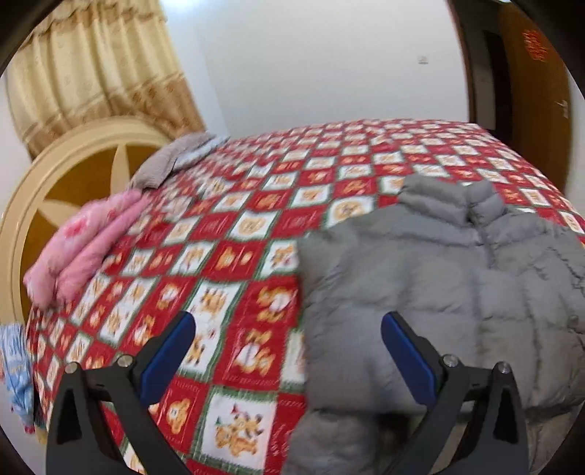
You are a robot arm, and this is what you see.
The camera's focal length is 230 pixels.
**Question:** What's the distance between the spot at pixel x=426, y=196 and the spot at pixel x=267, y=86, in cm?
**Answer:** It comes to 198.4cm.

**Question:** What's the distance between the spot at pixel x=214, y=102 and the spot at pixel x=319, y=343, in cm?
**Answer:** It comes to 230.5cm.

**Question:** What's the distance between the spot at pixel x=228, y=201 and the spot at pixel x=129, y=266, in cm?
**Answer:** It comes to 28.9cm.

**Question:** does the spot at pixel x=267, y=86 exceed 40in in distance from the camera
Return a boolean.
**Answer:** True

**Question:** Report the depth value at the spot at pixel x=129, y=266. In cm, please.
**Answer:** About 42.8cm from the camera.

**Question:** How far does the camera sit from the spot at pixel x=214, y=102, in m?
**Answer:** Depth: 1.758m.

